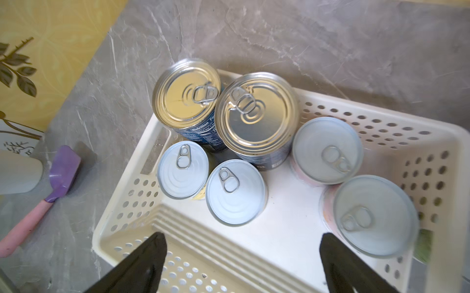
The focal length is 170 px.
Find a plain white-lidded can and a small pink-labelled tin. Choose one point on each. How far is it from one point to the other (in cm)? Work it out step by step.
Plain white-lidded can: at (235, 188), depth ~ 20.2 cm
Small pink-labelled tin: at (327, 156), depth ~ 19.0 cm
Difference across the image ~ 11.2 cm
Depth difference = 20.2 - 19.0 = 1.2 cm
Distance = sqrt(difference across the image**2 + depth difference**2) = sqrt(11.2**2 + 1.2**2) = 11.3 cm
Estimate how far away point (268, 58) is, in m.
0.31
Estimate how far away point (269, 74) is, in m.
0.17
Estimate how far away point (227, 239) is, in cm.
24.7
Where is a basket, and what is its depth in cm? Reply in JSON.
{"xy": [253, 256], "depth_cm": 23.4}
